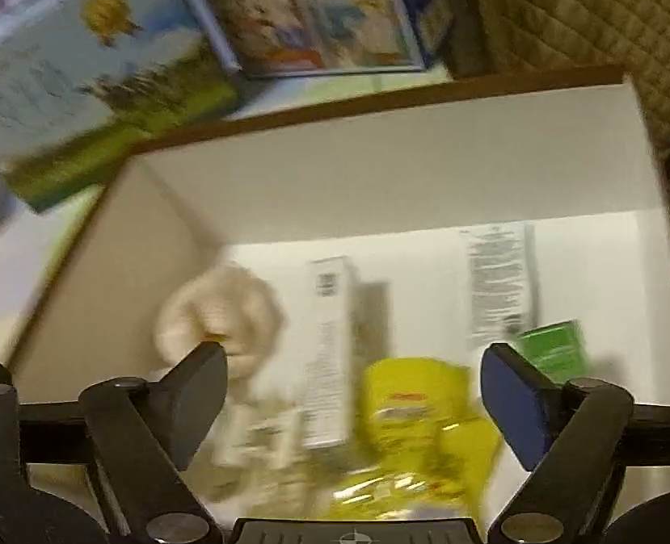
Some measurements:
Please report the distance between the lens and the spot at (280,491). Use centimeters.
From the lens, the spot at (280,491) is about 31.7 centimeters away.

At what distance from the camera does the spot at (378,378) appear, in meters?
In camera coordinates, the spot at (378,378) has a depth of 0.330 meters.

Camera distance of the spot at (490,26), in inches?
The spot at (490,26) has a depth from the camera of 23.6 inches.

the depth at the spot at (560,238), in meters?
The camera sees the spot at (560,238) at a depth of 0.371 meters.

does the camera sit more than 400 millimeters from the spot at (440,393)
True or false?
false

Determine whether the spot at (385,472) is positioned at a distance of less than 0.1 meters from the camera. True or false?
false

